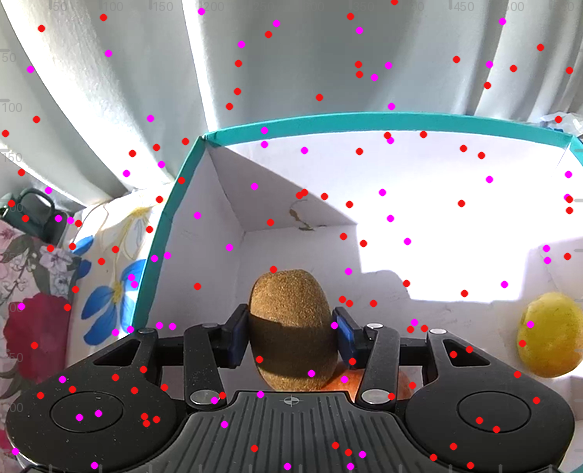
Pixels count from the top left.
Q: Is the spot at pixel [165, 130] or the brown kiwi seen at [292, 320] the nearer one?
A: brown kiwi seen at [292, 320]
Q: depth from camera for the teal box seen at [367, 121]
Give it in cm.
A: 16.1
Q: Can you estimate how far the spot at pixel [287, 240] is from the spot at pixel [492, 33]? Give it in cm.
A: 33.8
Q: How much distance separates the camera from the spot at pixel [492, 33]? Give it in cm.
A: 21.0
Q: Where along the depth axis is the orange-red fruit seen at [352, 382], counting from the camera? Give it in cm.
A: 11.8
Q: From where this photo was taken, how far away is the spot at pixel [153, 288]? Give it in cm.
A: 12.0
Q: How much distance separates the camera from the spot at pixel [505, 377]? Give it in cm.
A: 5.6
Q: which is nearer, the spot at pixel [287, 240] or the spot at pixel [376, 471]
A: spot at pixel [376, 471]
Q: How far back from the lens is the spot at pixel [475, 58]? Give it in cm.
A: 24.1
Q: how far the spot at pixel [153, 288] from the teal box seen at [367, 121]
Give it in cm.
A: 14.9
